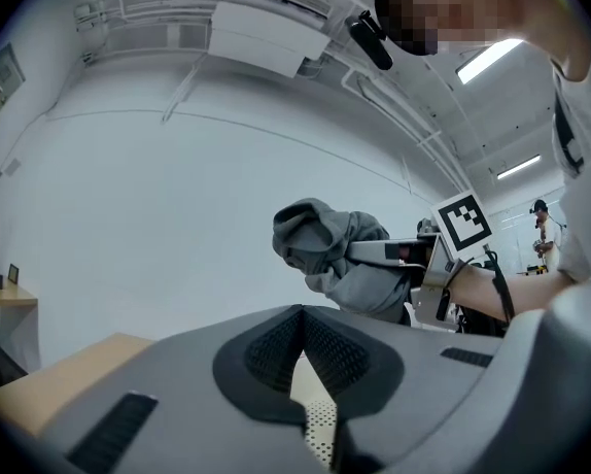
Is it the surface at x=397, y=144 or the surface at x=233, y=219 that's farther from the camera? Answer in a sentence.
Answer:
Of the surface at x=397, y=144 and the surface at x=233, y=219, the camera is farther from the surface at x=397, y=144.
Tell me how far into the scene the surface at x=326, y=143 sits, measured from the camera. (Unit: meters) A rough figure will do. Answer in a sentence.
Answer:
The surface at x=326, y=143 appears at a camera distance of 1.3 meters.
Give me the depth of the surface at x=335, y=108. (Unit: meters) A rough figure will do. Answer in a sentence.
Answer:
The range from the camera to the surface at x=335, y=108 is 1.6 meters.
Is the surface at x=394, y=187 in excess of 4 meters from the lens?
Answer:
no
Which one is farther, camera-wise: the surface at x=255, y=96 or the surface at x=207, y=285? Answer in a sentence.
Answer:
Of the surface at x=255, y=96 and the surface at x=207, y=285, the one with the larger depth is the surface at x=255, y=96.
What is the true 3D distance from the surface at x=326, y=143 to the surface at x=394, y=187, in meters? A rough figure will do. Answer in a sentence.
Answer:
The segment joining the surface at x=326, y=143 and the surface at x=394, y=187 has a length of 1.0 meters.
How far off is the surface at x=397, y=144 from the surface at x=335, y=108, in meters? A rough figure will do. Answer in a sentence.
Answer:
The vector from the surface at x=335, y=108 to the surface at x=397, y=144 has a length of 1.3 meters.
